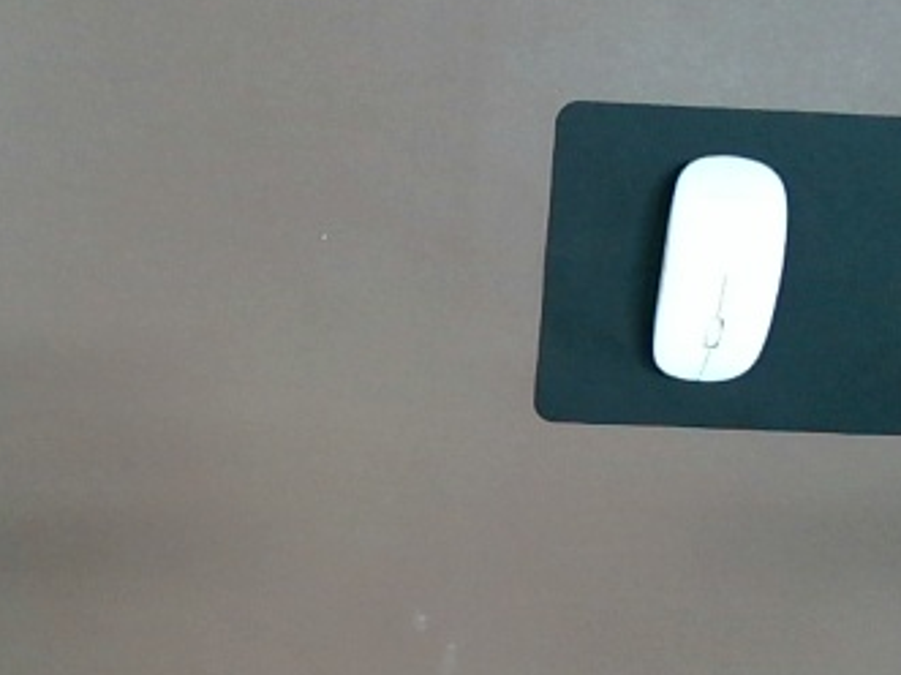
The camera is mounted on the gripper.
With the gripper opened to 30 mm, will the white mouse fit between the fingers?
No
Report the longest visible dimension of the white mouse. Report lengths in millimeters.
111
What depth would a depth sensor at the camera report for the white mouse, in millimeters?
514
